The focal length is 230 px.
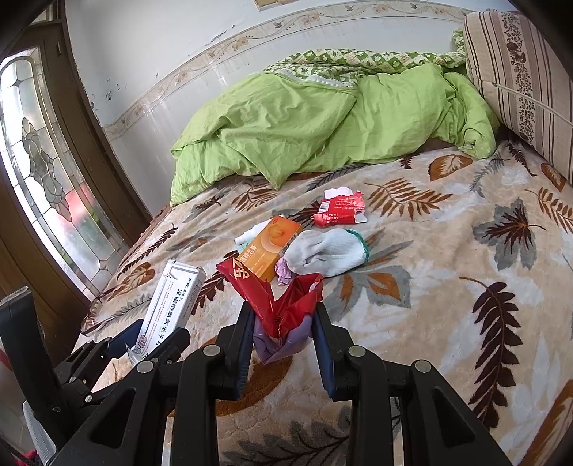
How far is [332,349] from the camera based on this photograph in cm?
7.6

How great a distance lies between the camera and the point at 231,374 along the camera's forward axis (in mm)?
64

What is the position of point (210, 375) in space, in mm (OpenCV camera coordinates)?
(-26, 48, 62)

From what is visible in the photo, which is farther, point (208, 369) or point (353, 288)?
point (353, 288)

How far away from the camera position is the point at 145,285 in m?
0.402

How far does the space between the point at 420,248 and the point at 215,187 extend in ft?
2.022

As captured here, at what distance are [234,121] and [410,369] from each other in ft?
2.054

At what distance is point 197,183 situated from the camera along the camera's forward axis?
67.9 cm

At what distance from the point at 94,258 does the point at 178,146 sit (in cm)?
61.9

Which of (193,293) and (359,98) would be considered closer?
(193,293)

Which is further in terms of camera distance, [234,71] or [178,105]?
[178,105]

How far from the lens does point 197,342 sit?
0.243 m

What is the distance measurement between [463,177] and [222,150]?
1.937 feet

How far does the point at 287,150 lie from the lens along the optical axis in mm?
530

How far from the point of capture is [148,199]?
105.5cm

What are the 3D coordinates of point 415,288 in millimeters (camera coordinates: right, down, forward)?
(141, 58, 210)

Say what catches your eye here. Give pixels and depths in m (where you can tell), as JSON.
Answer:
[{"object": "orange box", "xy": [274, 244], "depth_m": 0.308}, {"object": "small pink wad", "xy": [284, 271], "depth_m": 0.286}, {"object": "white sock", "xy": [329, 248], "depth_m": 0.265}, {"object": "red bag", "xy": [280, 303], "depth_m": 0.106}, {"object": "white tube", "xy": [249, 235]}, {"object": "red packet", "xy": [340, 210]}]

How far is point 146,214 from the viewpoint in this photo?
3.447 ft
